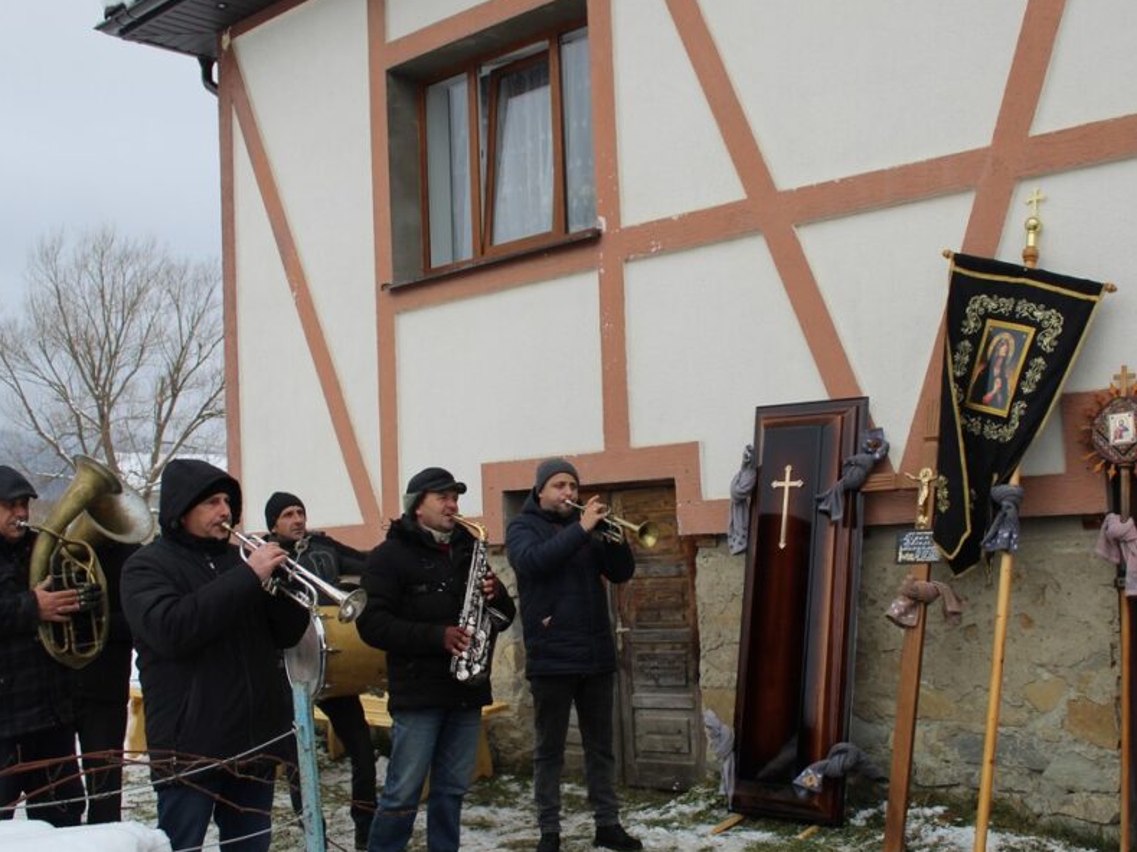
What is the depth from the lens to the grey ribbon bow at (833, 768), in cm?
525.0
